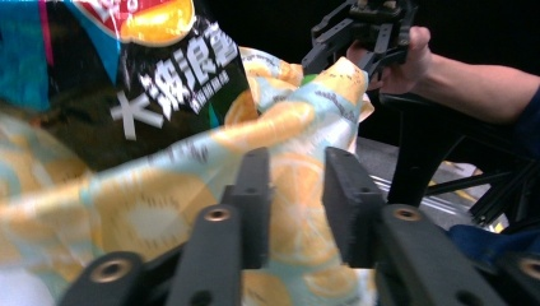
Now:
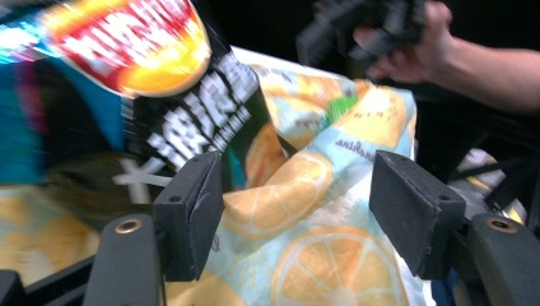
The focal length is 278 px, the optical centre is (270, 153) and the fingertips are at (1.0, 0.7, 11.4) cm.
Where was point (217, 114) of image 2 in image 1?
[199, 72]
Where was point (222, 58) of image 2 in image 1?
[208, 26]
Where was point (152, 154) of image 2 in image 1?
[142, 92]
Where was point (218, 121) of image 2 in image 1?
[200, 79]
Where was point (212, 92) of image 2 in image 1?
[197, 53]
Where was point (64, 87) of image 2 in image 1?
[73, 25]
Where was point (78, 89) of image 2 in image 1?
[85, 29]
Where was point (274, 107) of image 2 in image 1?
[256, 85]
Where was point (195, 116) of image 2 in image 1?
[181, 70]
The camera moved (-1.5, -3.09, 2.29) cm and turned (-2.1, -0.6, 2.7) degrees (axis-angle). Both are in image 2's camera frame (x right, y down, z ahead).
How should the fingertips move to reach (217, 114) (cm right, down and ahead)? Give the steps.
Same point in image 1: (199, 72)
Lens distortion: small
With the camera's turn undone = (199, 72) rotated by (2.1, 0.6, -2.7) degrees = (197, 64)
Shift in y = 64 - 114 = -50 px
Pixels from centre = 64 - 153 = -89 px
Depth = (focal length * move down - pixels from centre * move ahead) / shift = (278 * (-3.09) - (-89) * 2.29) / (-50) = (-859.02 - (-203.81)) / (-50) = -655.21 / (-50) = 13.1 cm
Right of the camera = (x - centre x) * depth / focal length = (217 - 270) * 13.1 / 278 = -2.5 cm
Down from the camera = (y - centre y) * depth / focal length = (114 - 153) * 13.1 / 278 = -1.8 cm
From the fingertips = (right, down, depth) - fingertips = (-2.5, -1.8, 13.1) - (1.0, 0.7, 11.4) = (-3.5, -2.5, 1.7) cm
If I closed now, would that point be between the fingertips? no
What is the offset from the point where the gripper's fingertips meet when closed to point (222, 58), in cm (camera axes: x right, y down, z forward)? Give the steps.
Same point in image 1: (208, 26)
Lens distortion: small
With the camera's turn undone = (208, 26) rotated by (2.1, 0.6, -2.7) degrees = (204, 17)
Shift in y = 17 - 58 = -41 px
Pixels from centre = 17 - 153 = -136 px
Depth = (focal length * move down - pixels from centre * move ahead) / shift = (278 * (-3.09) - (-136) * 2.29) / (-41) = (-859.02 - (-311.44)) / (-41) = -547.58 / (-41) = 13.4 cm
Right of the camera = (x - centre x) * depth / focal length = (222 - 270) * 13.4 / 278 = -2.3 cm
Down from the camera = (y - centre y) * depth / focal length = (58 - 153) * 13.4 / 278 = -4.6 cm
From the fingertips = (right, down, depth) - fingertips = (-2.3, -4.6, 13.4) - (1.0, 0.7, 11.4) = (-3.3, -5.3, 2.0) cm
If I closed now, would that point be between the fingertips? no
